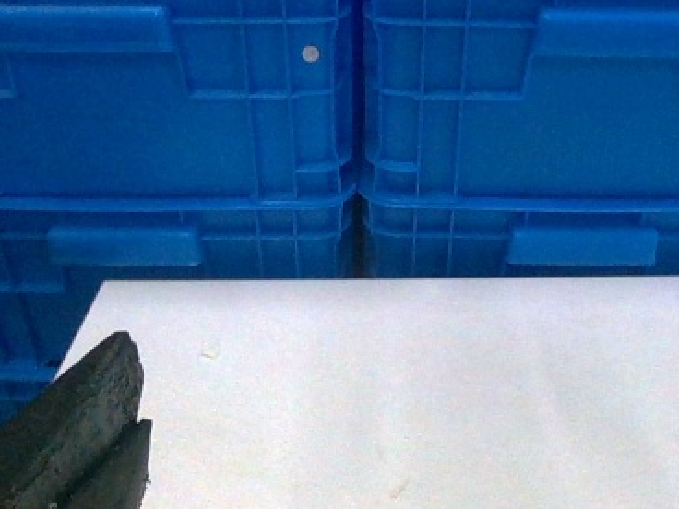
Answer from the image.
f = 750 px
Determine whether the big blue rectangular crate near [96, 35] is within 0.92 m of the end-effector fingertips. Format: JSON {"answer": true}
